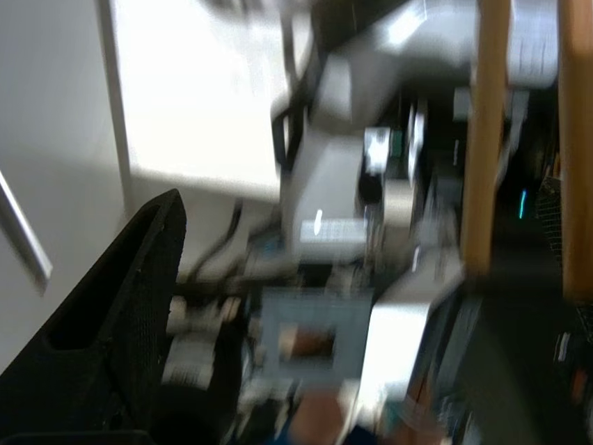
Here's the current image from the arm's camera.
Input: the depth at the spot at pixel (305, 363), in centimeters?
Output: 45 centimetres
Input: Has the spot at pixel (302, 20) got more than 34 centimetres of space between it and the camera?
Output: yes
Input: What's the distance from my viewpoint to the spot at pixel (232, 299), in centimeters?
Output: 41 centimetres
Input: Report the depth value at the spot at pixel (571, 408). (in centimeters)
Output: 32 centimetres
